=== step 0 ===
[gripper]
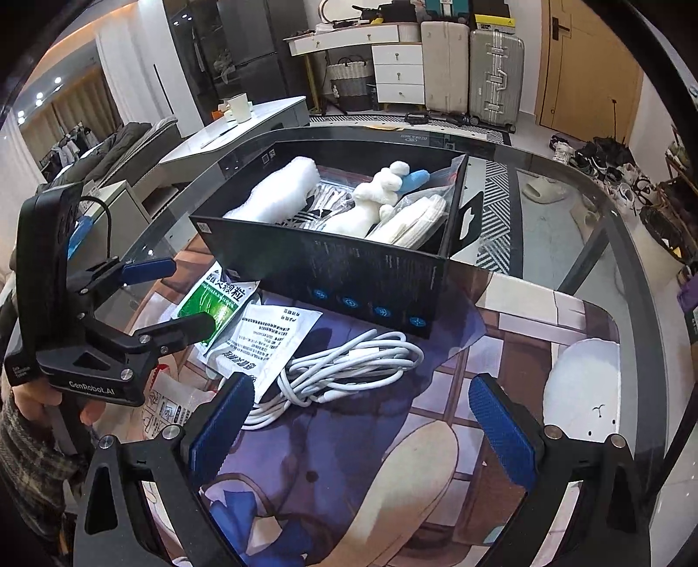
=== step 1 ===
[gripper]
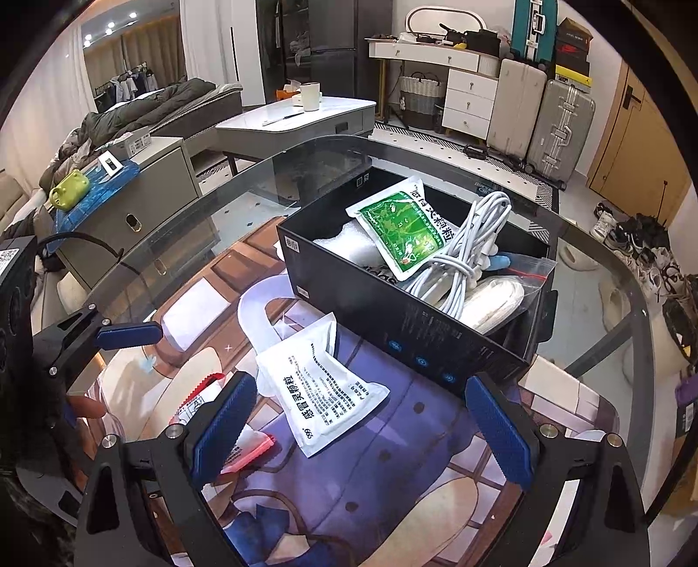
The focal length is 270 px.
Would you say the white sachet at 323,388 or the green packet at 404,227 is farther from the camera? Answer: the green packet
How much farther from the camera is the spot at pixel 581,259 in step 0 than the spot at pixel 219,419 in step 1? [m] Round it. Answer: 0.25 m
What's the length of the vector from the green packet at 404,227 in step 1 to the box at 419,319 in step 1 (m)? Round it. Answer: 0.07 m
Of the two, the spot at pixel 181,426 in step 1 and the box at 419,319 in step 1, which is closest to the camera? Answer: the spot at pixel 181,426 in step 1
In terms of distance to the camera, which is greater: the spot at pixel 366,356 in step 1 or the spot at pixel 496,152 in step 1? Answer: the spot at pixel 496,152 in step 1
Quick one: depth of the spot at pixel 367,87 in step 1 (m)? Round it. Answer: 1.65 m
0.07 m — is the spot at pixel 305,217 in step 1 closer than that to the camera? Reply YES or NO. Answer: NO
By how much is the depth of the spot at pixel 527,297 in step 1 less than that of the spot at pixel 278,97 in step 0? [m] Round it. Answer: 1.47 m
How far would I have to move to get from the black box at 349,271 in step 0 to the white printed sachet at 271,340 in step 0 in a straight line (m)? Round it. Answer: 0.06 m
